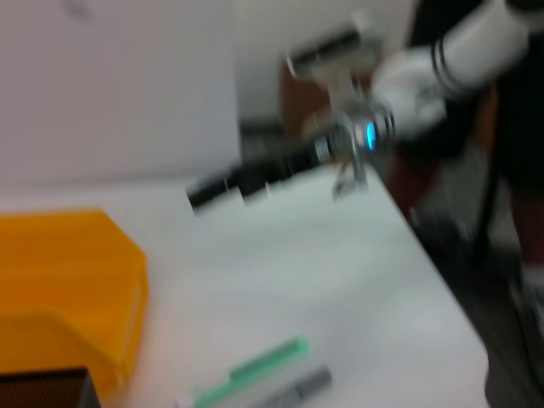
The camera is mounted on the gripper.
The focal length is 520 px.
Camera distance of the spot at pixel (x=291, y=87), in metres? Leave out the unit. 2.725
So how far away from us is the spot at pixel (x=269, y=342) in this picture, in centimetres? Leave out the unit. 49.5
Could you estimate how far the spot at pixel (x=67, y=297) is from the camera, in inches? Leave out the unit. 20.2
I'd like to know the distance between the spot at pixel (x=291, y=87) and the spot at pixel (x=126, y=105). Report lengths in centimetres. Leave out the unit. 204.3
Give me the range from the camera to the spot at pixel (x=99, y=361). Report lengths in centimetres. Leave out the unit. 38.6
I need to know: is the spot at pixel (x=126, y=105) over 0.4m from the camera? yep
